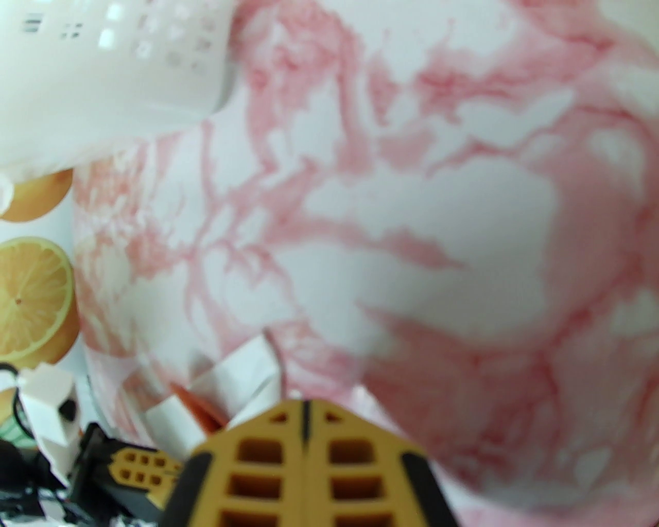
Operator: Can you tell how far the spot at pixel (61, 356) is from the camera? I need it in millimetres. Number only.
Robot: 539
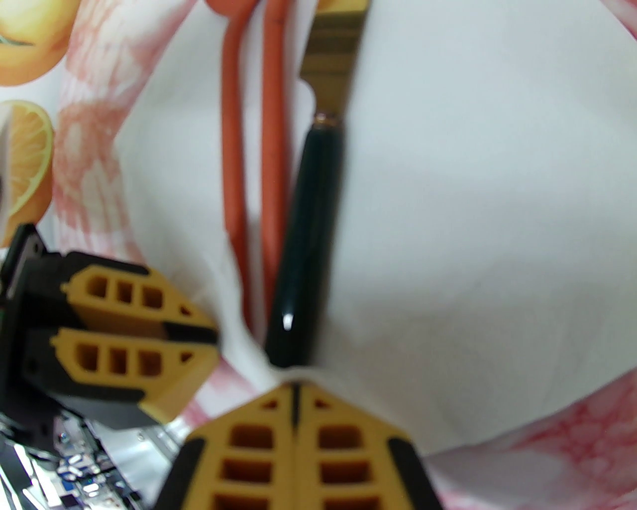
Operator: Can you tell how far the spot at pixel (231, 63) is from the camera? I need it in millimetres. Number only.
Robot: 100
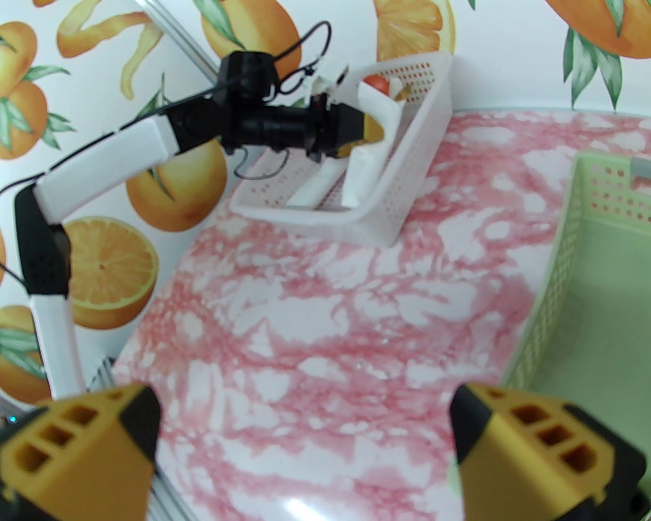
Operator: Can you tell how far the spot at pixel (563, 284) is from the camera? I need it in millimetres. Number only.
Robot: 224
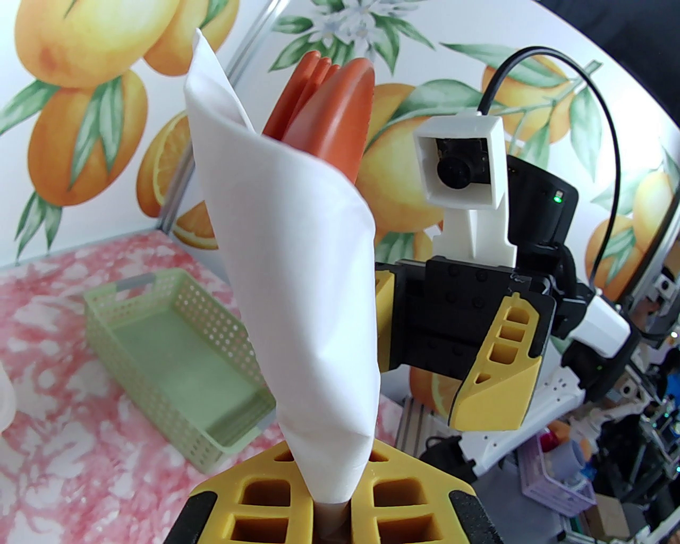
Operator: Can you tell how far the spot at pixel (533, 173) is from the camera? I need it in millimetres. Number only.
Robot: 204
